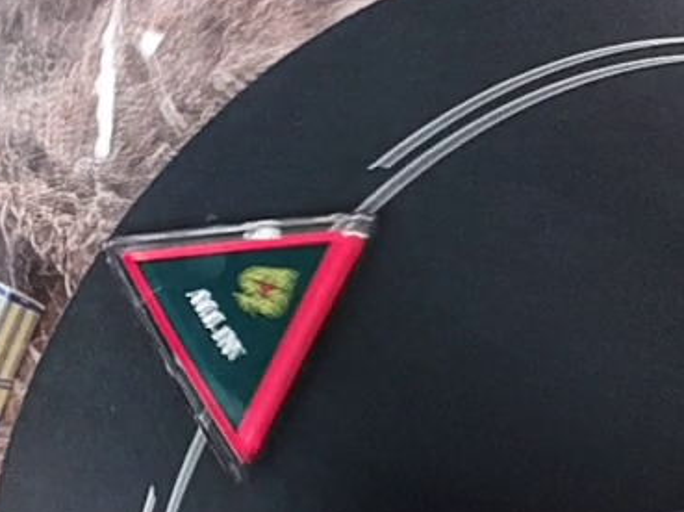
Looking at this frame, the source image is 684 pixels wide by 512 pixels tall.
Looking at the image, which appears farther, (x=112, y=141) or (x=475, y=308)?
(x=112, y=141)

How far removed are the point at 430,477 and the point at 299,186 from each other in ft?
0.26

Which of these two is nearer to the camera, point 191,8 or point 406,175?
point 406,175

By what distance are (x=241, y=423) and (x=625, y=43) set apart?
0.15 meters

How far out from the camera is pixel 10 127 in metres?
0.18

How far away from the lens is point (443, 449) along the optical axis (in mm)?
141

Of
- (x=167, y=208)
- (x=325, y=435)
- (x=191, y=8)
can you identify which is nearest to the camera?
(x=325, y=435)

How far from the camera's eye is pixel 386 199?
0.531 feet

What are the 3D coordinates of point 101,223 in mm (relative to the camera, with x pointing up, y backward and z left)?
(10, -169, 67)

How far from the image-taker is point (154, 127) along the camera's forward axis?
0.581 ft

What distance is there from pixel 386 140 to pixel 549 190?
1.77 inches

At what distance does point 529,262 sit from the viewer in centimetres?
15.4

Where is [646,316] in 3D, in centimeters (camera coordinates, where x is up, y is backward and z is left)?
(-1.4, -14.7, -7.7)

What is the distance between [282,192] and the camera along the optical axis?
0.17 meters

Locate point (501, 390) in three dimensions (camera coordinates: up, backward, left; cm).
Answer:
(-3.2, -14.5, -3.8)

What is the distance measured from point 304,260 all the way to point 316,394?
3.2 cm

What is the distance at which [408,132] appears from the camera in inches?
6.59

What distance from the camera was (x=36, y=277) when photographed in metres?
0.17

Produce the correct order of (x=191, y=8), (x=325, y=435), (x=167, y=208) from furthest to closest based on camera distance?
(x=191, y=8), (x=167, y=208), (x=325, y=435)

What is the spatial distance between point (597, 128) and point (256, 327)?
0.347ft

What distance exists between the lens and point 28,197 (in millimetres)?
174

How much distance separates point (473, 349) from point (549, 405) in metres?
0.02

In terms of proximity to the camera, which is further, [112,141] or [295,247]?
[112,141]
